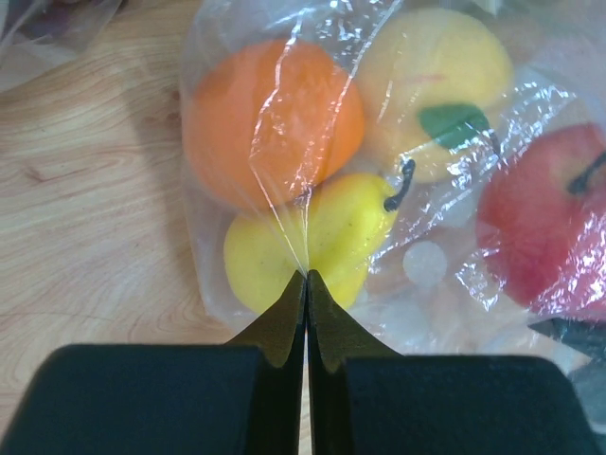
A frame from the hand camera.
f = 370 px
A grasp on the orange fruit at (275,118) requires a jaw opening of about 0.082 m.
A straight line from the orange fruit at (275,118) to the red fruit at (542,209) would be 0.133 m long.
